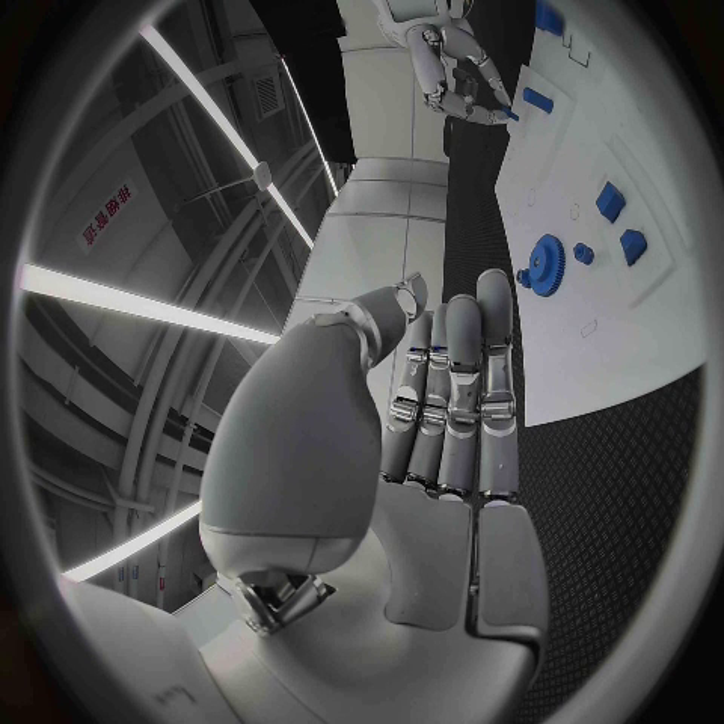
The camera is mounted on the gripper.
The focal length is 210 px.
Depth reading at the spot at <533, 263>? A rough figure will do.
Answer: 0.2 m
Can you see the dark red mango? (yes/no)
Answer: No
How far is the spot at <220, 201> from the spot at <186, 368>? A rough figure will do.
Answer: 1.7 m
Determine whether the gear at <543, 258> or the spot at <225, 260> is closer to the camera.
Answer: The gear at <543, 258>
